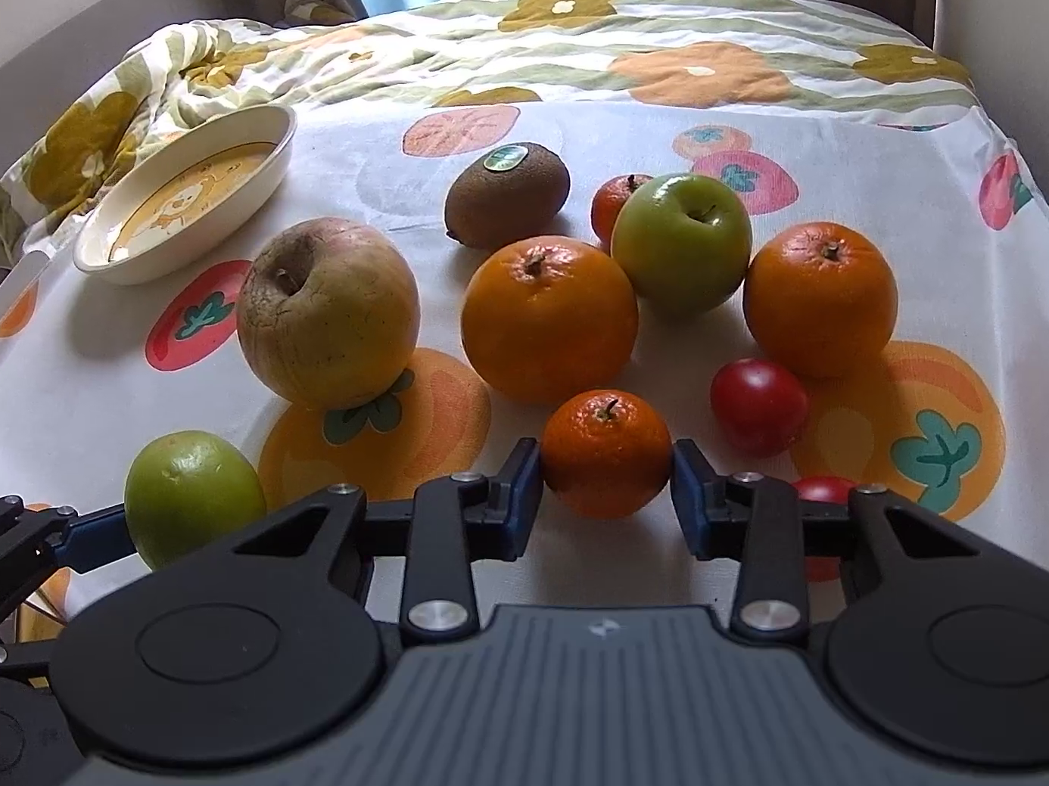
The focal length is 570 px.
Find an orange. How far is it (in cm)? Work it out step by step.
Pixel: (549, 315)
Endpoints: (465, 352), (631, 283)
Span in the image = √((631 - 465)² + (352 - 283)²) = 180 px
Physical span ≈ 5.9 cm
Distance = focal length · physical span / span in the image = 570 · 5.9 / 180 = 18.7 cm
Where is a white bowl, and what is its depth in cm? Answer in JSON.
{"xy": [175, 240], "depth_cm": 24.9}
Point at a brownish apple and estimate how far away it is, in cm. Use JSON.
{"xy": [327, 302], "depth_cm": 16.5}
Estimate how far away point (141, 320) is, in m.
0.253
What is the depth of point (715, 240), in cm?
18.8
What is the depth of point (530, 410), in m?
0.197
